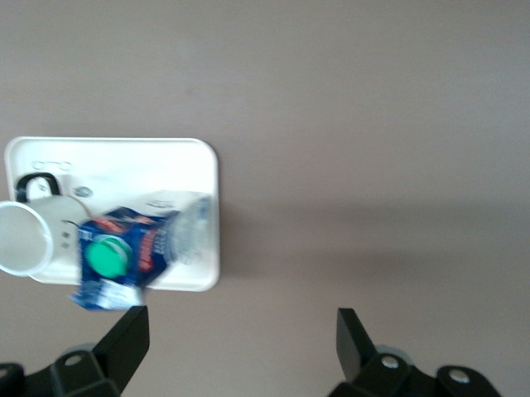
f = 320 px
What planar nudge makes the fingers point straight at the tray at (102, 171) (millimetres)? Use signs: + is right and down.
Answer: -223, -66
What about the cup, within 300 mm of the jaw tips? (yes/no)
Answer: no
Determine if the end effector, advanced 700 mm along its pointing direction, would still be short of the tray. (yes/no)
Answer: no
